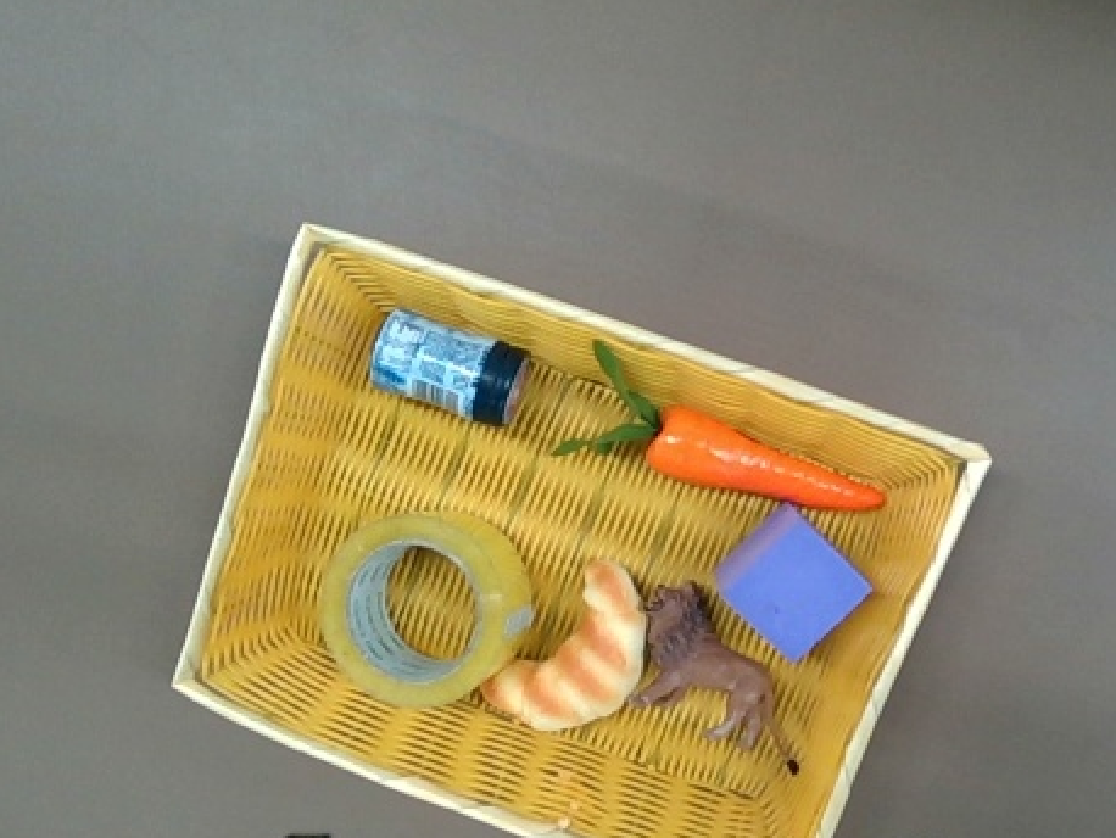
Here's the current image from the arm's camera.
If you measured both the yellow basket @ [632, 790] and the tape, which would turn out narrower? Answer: The tape.
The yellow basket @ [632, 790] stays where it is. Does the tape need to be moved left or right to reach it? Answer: Right.
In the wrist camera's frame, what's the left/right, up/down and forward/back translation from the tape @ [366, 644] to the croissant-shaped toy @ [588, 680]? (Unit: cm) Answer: 12.7cm right, 2.3cm down, 1.2cm forward.
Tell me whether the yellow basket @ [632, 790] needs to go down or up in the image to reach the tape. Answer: Up.
